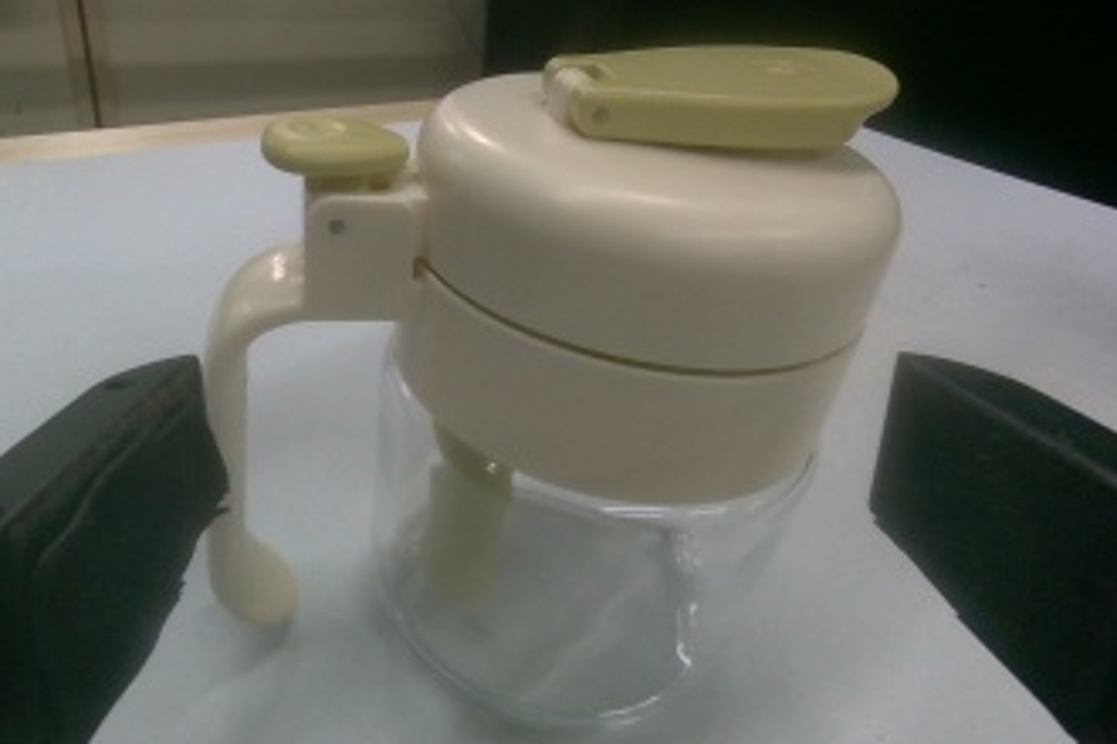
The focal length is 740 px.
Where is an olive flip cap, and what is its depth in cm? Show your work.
Position in the image: (719, 96)
Edge pixels: (550, 98), (895, 98)
Span in pixels = 895 - 550 = 345 px
True span ≈ 5.2 cm
Depth = focal length * true span / span in pixels = 740 * 5.2 / 345 = 11.2 cm
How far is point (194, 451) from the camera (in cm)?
8.7
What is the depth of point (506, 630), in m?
0.172
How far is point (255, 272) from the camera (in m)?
0.119
